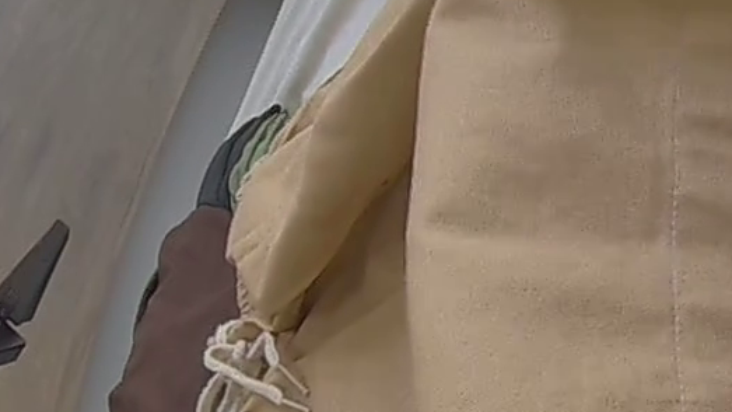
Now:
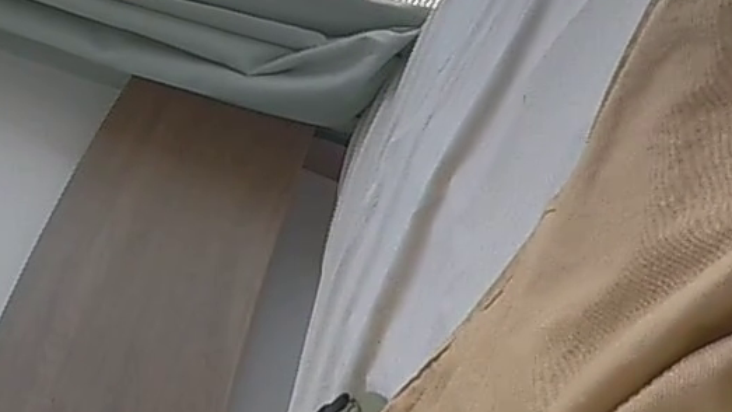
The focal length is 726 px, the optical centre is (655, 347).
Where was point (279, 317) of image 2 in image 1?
[232, 53]
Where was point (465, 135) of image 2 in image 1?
out of view
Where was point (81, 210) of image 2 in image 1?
out of view
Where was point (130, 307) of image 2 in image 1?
[79, 25]
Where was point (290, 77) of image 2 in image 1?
out of view
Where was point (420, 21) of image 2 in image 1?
out of view
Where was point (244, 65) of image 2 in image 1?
out of view
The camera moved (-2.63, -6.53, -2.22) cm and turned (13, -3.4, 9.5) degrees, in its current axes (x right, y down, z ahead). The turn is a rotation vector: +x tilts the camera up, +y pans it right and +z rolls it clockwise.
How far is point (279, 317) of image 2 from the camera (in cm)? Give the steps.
Match in image 1: (232, 53)
Lens distortion: too large to triangulate
Estimated depth ~ 116.7 cm
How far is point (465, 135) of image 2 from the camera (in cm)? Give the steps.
Match in image 1: out of view, so can't triangulate
Estimated depth ~ 63.2 cm
